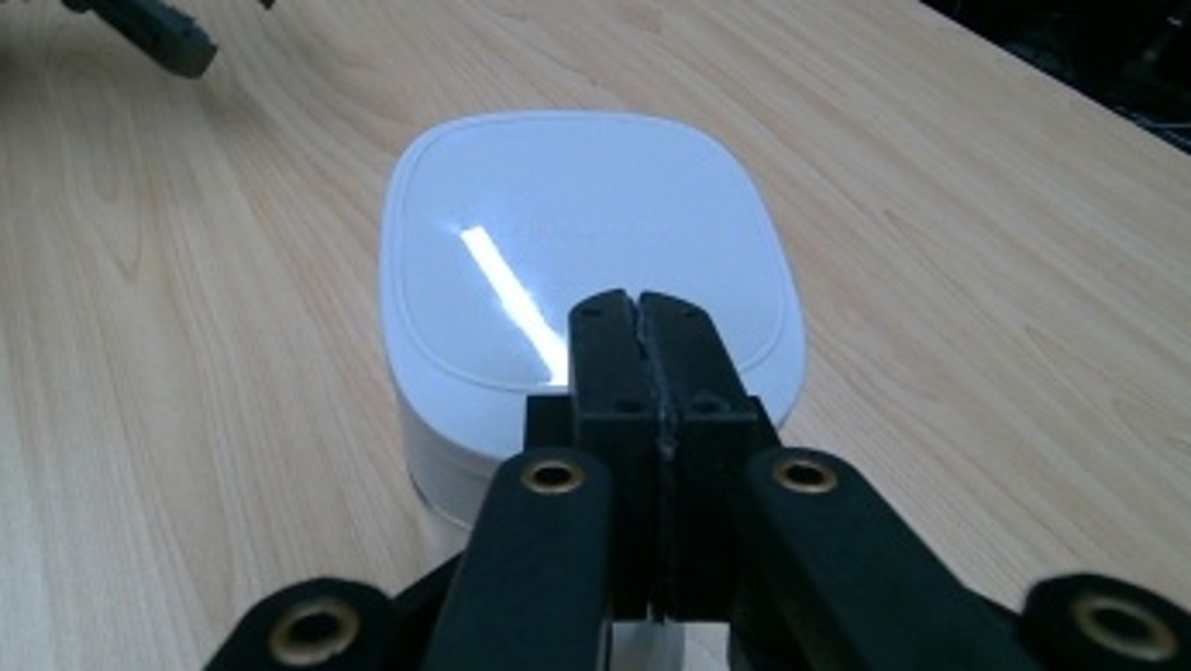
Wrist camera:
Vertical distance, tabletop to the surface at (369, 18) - 0 millimeters
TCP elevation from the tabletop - 125 millimeters
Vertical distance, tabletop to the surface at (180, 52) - 40 millimeters
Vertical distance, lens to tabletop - 212 millimeters
